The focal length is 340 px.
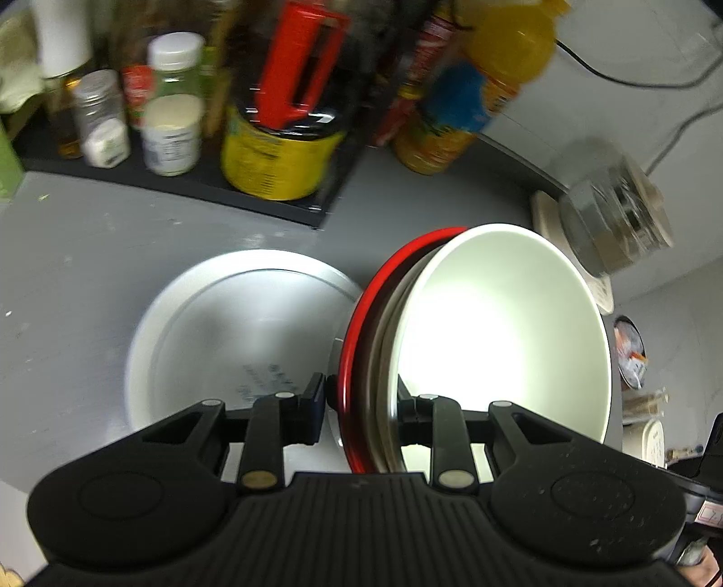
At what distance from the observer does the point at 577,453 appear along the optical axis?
0.197 ft

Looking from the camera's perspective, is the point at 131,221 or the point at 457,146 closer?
the point at 131,221

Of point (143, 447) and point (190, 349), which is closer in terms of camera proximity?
point (143, 447)

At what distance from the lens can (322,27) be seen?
14.4 centimetres

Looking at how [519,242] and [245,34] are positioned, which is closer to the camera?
[519,242]

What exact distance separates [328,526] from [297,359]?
0.202 meters

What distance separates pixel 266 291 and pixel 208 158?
153 mm

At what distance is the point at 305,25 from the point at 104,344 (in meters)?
0.259

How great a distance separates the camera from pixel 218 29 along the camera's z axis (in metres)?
0.164

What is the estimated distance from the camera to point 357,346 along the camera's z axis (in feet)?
0.436

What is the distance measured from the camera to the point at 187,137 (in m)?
0.230

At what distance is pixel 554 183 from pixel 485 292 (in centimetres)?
43.6

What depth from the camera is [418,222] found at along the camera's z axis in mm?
369

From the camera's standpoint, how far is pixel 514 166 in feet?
1.487

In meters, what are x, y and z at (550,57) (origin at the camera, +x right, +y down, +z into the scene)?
(0.189, -0.239, 0.223)

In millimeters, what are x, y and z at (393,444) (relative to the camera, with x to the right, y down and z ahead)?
(12, 49, 106)

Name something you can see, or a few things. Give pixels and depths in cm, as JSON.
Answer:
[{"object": "white bowl", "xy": [501, 334], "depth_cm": 19.4}, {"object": "red-rimmed bowl", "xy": [361, 325], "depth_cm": 13.5}, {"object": "black rack", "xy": [190, 181], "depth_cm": 25.3}, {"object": "white plate", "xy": [235, 334], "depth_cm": 22.9}]

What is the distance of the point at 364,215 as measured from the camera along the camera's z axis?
34.2 centimetres
